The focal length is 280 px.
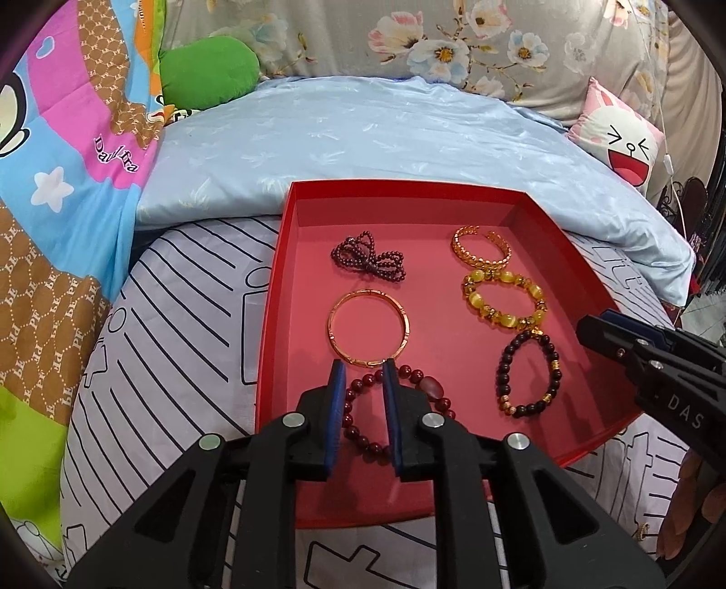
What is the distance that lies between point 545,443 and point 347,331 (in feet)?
0.506

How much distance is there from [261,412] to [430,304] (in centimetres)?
14.3

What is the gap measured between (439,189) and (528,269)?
116 mm

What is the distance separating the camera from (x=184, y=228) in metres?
0.254

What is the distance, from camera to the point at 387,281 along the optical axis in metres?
0.216

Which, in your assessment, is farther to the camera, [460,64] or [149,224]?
[460,64]

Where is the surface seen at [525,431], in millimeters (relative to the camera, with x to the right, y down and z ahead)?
(101, 86, 138)

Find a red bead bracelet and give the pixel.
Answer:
[431, 388]

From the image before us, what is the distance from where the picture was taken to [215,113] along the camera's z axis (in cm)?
48.3

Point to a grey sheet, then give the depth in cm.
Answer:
(182, 317), 18.3 cm

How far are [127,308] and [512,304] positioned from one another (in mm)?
332

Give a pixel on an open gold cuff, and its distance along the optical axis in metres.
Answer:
(481,247), 0.250 metres

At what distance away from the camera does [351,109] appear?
46.0 cm

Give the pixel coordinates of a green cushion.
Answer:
[209, 68]

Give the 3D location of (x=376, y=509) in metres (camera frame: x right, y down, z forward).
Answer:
(0.007, 0.110, 0.111)

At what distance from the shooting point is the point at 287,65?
67.5 cm

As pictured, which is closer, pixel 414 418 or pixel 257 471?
pixel 257 471

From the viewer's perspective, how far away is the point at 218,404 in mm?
145

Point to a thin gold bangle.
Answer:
(369,330)

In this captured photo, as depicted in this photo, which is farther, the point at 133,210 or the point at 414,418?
the point at 133,210

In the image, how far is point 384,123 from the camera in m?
0.398

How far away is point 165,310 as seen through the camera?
7.32 inches

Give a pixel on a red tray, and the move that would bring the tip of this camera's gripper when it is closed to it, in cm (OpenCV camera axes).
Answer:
[272, 317], offset (-4.7, -2.3, 1.1)
